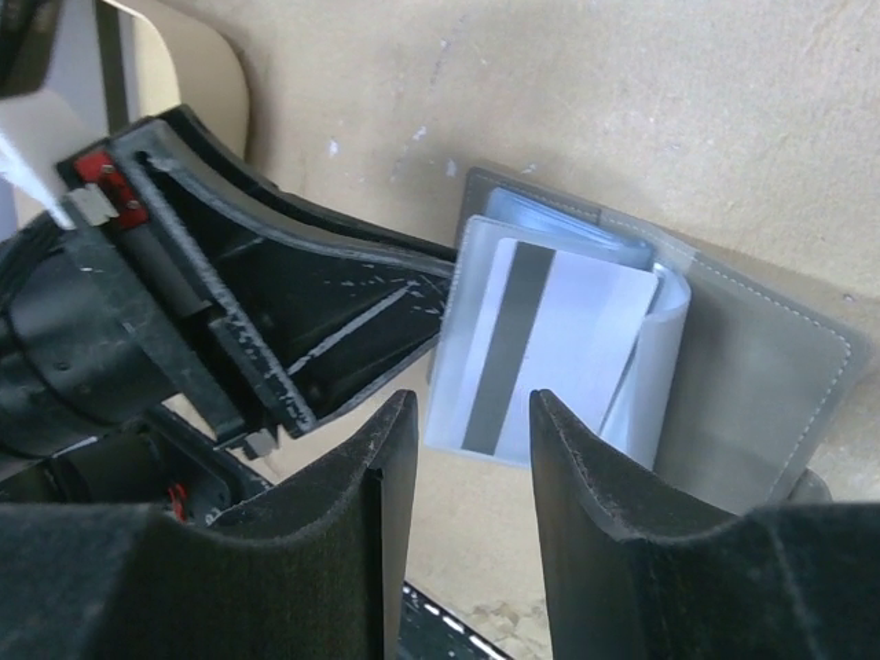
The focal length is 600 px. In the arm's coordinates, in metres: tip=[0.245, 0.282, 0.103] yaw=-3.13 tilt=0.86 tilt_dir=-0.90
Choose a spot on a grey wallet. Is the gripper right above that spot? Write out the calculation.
Grey wallet: pixel (773, 360)
Spot straight below the gripper: (589, 344)
Gap right in the image ≈ 0.054 m
Gap up in the image ≈ -0.004 m
Image right, in the arm's axes = (cos(yaw), sin(yaw)) = (cos(-3.13), sin(-3.13)) = (-1.000, -0.012)
Image up, in the arm's axes = (-sin(yaw), cos(yaw)) = (0.012, -1.000)
Move = gap right × image right + gap up × image up = 0.054 × (-1.000, -0.012) + (-0.004) × (0.012, -1.000) = (-0.054, 0.003) m
New position = tip + move = (0.245, 0.282) + (-0.054, 0.003) = (0.191, 0.285) m
Distance to move = √((-0.054)² + 0.003²) = 0.054 m
Lined up (within 0.02 m)? 0.054 ≥ 0.02, so no
